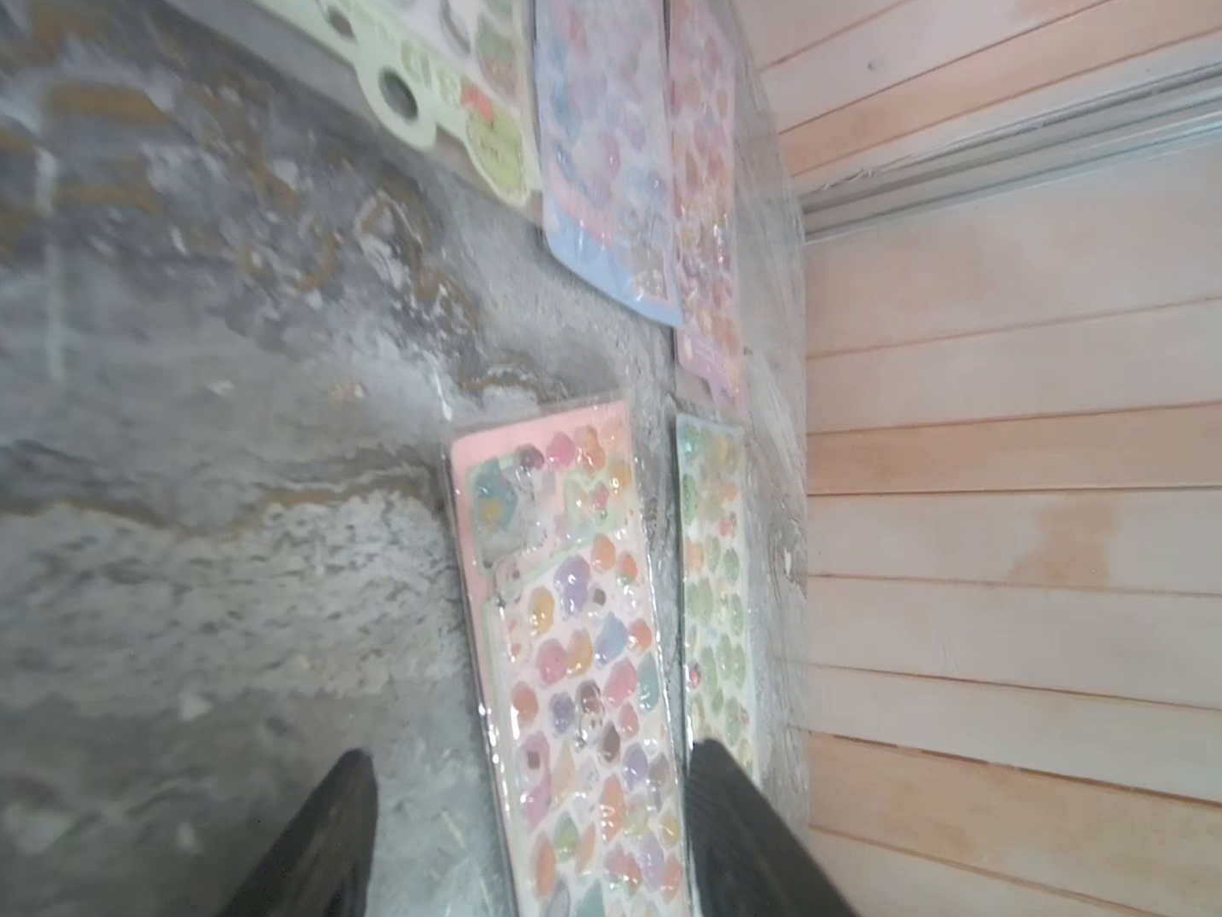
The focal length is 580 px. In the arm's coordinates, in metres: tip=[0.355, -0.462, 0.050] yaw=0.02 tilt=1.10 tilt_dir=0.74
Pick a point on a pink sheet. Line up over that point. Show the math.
Pink sheet: pixel (570, 628)
Where the gripper would land: (405, 737)
Error right in the image ~ 0.060 m
Error up in the image ~ 0.013 m
Image right, in the arm's axes = (cos(yaw), sin(yaw)) = (cos(0.02), sin(0.02)) = (1.000, 0.020)
Image up, in the arm's axes = (-sin(yaw), cos(yaw)) = (-0.020, 1.000)
Move = error right * image right + error up * image up = 0.060 * (1.000, 0.020) + 0.013 * (-0.020, 1.000) = (0.060, 0.014) m
New position = tip + move = (0.355, -0.462) + (0.060, 0.014) = (0.415, -0.448) m
Distance to move = sqrt(0.060**2 + 0.014**2) = 0.062 m
Lined up before moving (within 0.02 m)? 0.062 >= 0.02, so no
